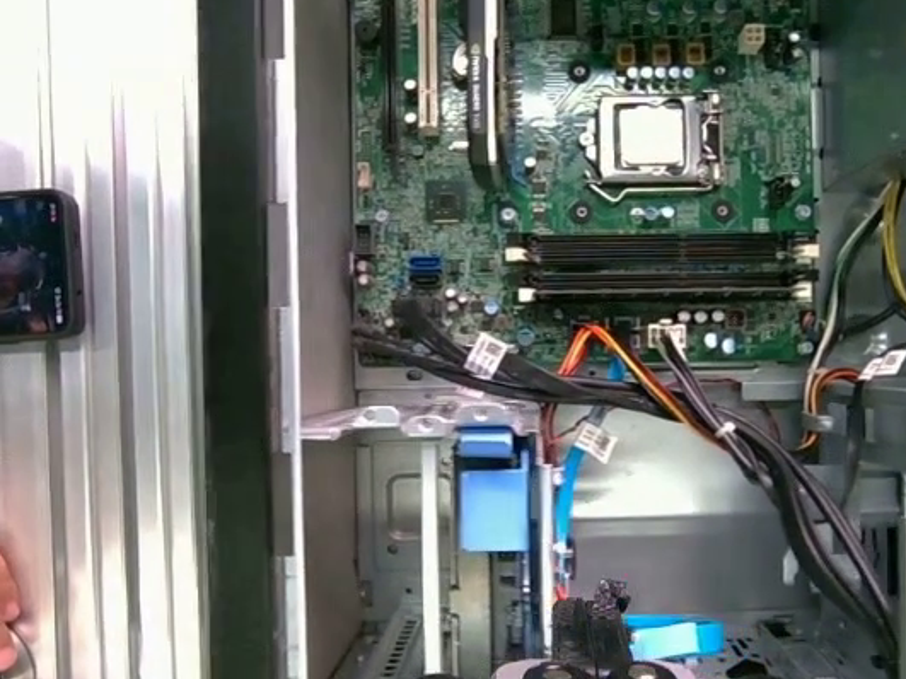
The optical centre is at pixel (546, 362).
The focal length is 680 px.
What is the position of the CPU socket expressed in the camera frame? Axes: x right, y down, z forward. Answer in inches.
(2.1, -4.5, 13.8)
Can you work out the 3D position of the phone relative to the camera? Please use x right, y down, z forward and give the numbers in inches.
(-10.6, -3.0, 14.0)
